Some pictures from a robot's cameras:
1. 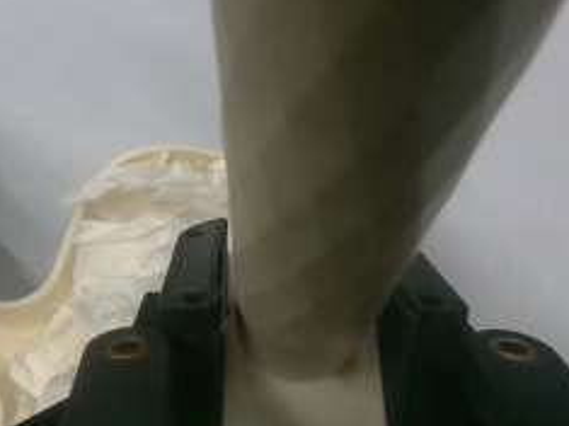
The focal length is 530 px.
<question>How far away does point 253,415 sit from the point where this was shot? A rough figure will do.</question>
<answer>Somewhere near 0.08 m.</answer>
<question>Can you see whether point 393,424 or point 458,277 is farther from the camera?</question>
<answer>I think point 458,277.</answer>
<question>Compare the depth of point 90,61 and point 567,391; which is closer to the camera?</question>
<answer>It's point 567,391.</answer>
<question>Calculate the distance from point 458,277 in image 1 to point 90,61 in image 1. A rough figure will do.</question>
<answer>Roughly 0.20 m.</answer>
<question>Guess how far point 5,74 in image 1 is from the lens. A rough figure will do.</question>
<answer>About 0.26 m.</answer>
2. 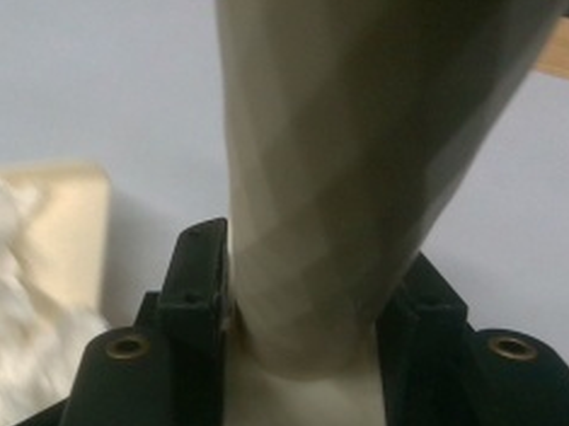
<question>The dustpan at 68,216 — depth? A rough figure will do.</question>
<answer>0.23 m from the camera.</answer>
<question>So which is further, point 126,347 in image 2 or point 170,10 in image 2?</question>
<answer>Point 170,10 in image 2 lies farther out.</answer>
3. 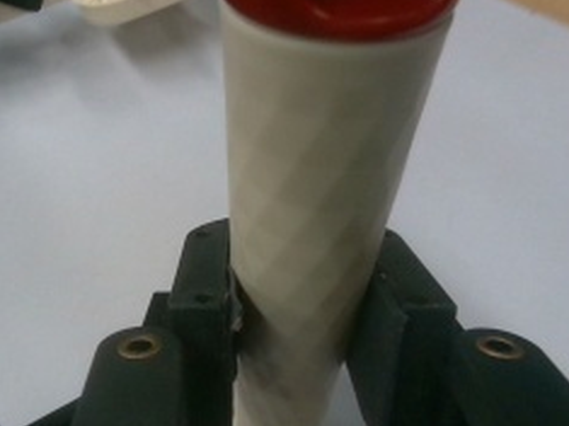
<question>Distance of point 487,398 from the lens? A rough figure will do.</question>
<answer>0.06 m.</answer>
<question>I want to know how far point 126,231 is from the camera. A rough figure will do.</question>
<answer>I'd say 0.32 m.</answer>
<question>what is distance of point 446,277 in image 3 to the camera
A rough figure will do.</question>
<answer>Roughly 0.28 m.</answer>
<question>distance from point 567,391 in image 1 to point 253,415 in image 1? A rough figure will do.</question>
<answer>The distance is about 0.04 m.</answer>
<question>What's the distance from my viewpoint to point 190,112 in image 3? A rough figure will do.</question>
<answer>0.39 m.</answer>
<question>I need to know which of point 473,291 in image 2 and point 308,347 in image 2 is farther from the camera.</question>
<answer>Point 473,291 in image 2 is further away.</answer>
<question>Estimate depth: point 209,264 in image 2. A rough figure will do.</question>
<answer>Point 209,264 in image 2 sits about 0.09 m away.</answer>
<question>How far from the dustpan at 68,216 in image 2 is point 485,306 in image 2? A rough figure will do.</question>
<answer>I get 0.19 m.</answer>
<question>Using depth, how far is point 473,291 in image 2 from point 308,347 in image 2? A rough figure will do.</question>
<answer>I'd say 0.20 m.</answer>
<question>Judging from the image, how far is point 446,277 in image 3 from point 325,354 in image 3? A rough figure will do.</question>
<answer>About 0.20 m, straight-line.</answer>
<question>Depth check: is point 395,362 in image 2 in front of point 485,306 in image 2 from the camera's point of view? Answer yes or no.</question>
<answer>Yes</answer>
